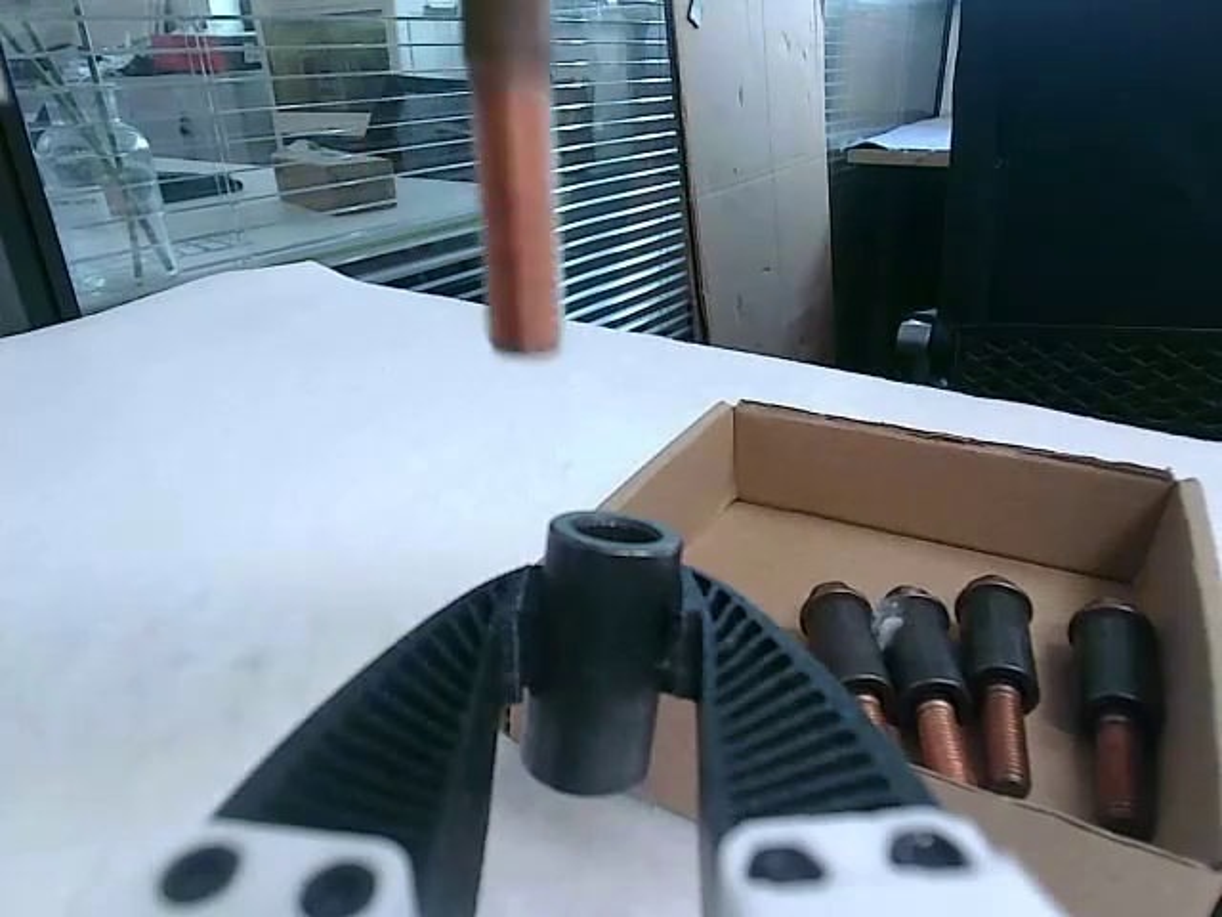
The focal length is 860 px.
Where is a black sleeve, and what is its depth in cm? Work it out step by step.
Location: (596, 669)
Edges: (586, 796), (621, 517)
Size in pixels = sqrt((621 - 586)^2 + (796 - 517)^2) = 281 px
Actual size ≈ 4.0 cm
Depth = focal length * actual size / size in pixels = 860 * 4.0 / 281 = 12.2 cm
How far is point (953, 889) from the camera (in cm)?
7.2
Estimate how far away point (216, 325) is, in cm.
59.9
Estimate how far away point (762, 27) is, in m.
1.149
